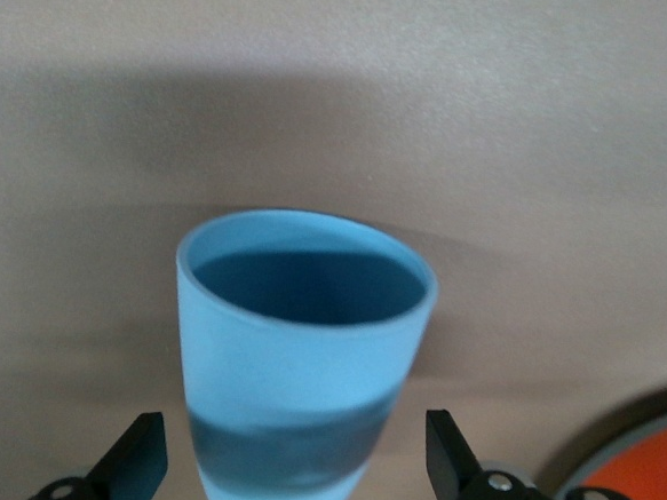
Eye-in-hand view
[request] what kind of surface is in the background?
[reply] a plain greyish-beige surface
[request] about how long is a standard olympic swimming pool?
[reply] an olympic swimming pool is 50 metres long.
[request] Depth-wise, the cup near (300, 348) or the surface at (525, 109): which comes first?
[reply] cup near (300, 348)
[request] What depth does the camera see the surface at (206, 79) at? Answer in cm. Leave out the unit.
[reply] 14.8
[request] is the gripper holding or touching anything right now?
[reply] it doesn't look like it's gripping anything, the jaws are open with a blue cup between them.
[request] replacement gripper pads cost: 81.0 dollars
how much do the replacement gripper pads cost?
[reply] the replacement gripper pads cost 81.0 dollars.
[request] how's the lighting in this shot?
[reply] it's a bit dim and uneven, with soft shadows falling across the scene.
